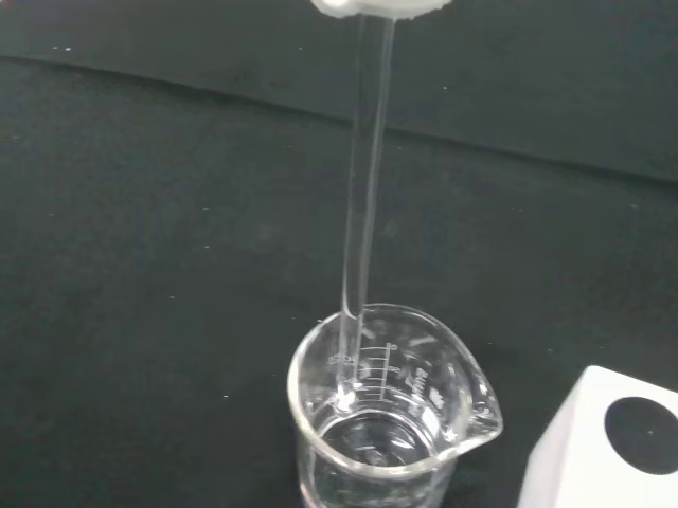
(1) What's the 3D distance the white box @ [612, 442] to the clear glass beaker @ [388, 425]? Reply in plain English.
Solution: About 10.6 cm, straight-line.
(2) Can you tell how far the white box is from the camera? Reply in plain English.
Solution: 23.1 cm, roughly.
